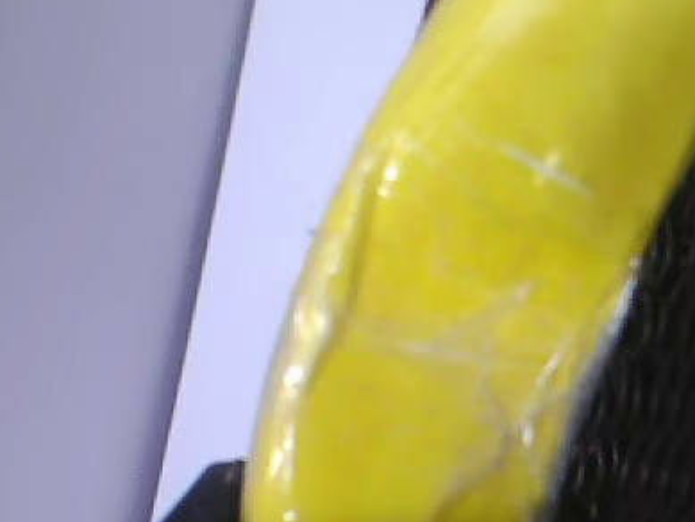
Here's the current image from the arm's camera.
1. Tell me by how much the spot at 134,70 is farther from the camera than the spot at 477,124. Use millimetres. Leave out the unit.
301
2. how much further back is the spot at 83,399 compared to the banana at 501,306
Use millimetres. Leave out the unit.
303
